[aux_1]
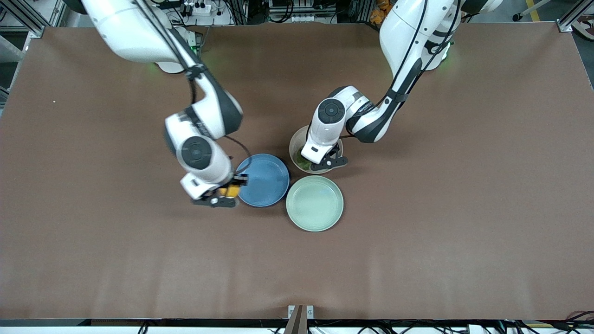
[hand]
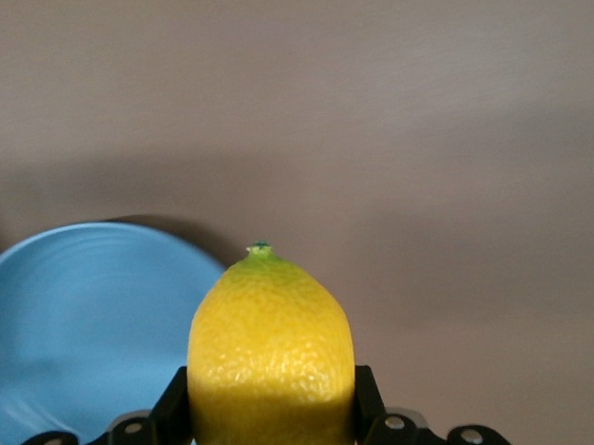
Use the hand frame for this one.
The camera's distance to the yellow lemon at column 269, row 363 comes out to 12.5 cm.
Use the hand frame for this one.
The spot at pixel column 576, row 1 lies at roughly 24.4 cm from the camera.
